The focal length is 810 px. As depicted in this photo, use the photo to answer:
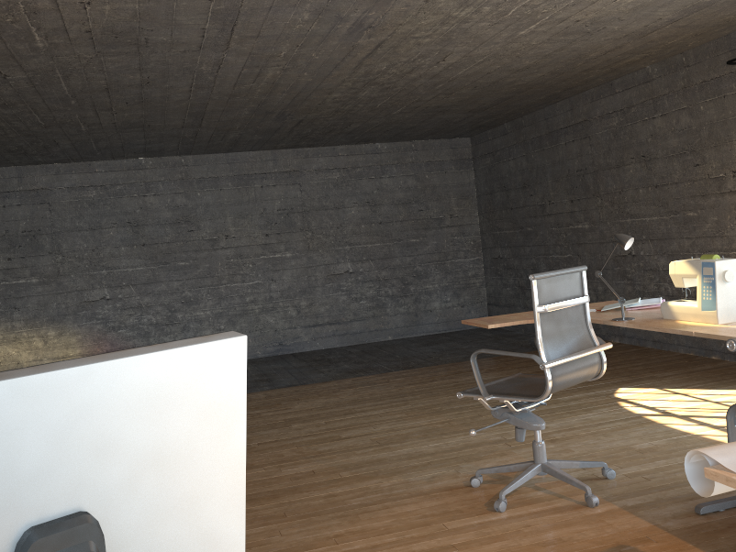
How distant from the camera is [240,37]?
4773 mm

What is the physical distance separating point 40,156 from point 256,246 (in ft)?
8.95

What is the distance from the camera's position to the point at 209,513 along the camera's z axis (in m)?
0.98

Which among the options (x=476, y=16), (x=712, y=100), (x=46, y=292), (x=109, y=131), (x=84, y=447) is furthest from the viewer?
(x=46, y=292)

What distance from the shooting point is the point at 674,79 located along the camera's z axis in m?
6.62

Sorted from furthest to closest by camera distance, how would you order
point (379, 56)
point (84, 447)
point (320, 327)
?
point (320, 327) → point (379, 56) → point (84, 447)

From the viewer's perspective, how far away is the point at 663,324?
3.52 meters

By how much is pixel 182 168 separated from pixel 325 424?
5299 millimetres

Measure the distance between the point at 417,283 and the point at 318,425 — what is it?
5.31m

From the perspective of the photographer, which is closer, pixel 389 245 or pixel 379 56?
pixel 379 56

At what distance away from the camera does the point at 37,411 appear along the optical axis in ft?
2.66

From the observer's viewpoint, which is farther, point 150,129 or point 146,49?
point 150,129

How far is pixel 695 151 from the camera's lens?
255 inches

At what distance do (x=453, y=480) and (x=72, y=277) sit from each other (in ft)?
22.7

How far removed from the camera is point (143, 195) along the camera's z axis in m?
9.87

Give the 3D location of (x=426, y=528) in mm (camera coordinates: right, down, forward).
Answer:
(245, 1055, 3461)

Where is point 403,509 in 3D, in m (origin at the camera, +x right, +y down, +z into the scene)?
(0.16, 1.05, 3.74)

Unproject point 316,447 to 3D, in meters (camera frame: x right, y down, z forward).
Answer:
(-0.32, 1.05, 5.06)

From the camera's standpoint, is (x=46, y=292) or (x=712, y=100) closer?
(x=712, y=100)

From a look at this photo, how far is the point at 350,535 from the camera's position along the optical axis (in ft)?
11.4

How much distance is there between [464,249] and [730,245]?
4962 millimetres

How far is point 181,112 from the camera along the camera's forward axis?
7.04m

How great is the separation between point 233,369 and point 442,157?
33.1 ft
